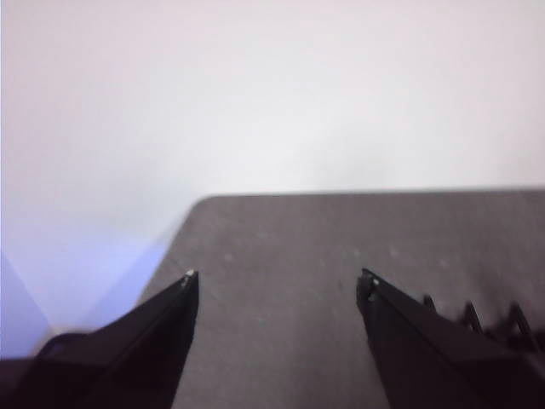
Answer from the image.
The distance from the camera to the spot at pixel (278, 359) is fifty-five centimetres.
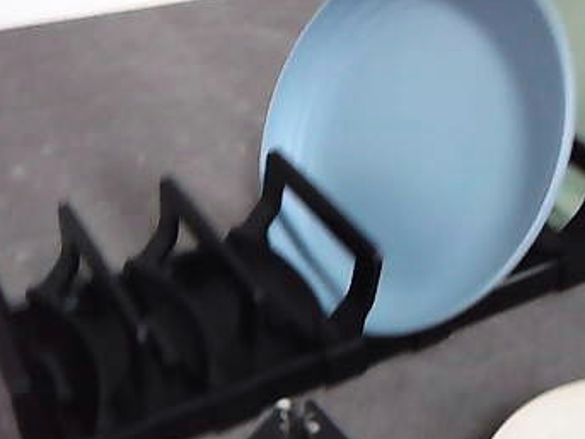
The distance from the camera to the spot at pixel (486, 76) is thirty-nine centimetres.
